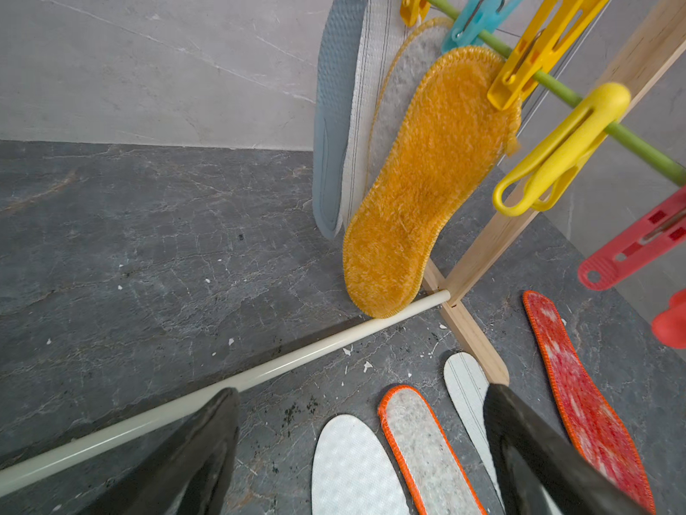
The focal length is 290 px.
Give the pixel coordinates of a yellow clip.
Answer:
[563, 147]

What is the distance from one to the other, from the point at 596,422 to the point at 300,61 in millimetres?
568

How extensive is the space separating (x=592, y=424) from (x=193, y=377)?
0.410m

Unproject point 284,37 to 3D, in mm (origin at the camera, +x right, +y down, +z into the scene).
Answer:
(-78, -281, 389)

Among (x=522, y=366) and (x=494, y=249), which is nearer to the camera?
(x=494, y=249)

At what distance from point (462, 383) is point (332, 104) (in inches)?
11.43

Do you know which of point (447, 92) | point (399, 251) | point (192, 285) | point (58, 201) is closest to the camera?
point (447, 92)

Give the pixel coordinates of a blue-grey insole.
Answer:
(329, 133)

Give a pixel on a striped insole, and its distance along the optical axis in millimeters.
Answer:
(365, 89), 213 millimeters

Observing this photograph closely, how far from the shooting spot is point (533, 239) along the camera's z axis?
0.509 meters

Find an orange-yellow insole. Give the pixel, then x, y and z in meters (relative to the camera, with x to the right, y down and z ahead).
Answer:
(425, 186), at (0.053, -0.042, 0.178)

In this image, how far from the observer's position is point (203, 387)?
0.254m

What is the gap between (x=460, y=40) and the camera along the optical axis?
0.459ft

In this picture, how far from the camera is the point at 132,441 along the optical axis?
0.223 meters

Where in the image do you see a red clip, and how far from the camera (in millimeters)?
[674,218], 89 millimeters

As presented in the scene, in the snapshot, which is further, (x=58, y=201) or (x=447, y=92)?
(x=58, y=201)

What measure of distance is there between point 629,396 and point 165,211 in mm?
611

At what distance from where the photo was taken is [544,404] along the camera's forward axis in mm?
313

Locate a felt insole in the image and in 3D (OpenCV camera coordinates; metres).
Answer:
(403, 75), at (0.037, -0.105, 0.171)

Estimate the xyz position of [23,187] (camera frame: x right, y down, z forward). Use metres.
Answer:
(-0.335, -0.070, 0.327)

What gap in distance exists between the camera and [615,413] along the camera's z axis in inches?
12.22

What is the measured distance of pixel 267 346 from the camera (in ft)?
0.935

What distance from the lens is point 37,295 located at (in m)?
0.268
